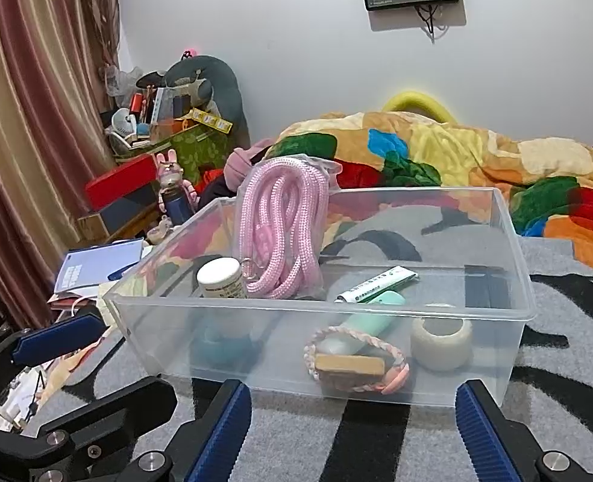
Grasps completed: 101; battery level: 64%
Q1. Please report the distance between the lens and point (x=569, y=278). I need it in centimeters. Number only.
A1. 24.7

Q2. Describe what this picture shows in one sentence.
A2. A clear plastic bin holding a bundle of pink rope, a white-capped bottle and other small items sits on a grey and black blanket, with a colourful quilt and a cluttered corner behind it.

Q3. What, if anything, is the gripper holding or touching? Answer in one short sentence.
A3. The gripper isn't holding anything.

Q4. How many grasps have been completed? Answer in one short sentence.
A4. 101 grasps have been completed.

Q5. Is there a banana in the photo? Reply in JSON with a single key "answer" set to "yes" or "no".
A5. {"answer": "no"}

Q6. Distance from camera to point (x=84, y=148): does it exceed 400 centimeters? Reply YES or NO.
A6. NO

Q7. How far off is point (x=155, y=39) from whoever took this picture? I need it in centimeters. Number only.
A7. 188.6

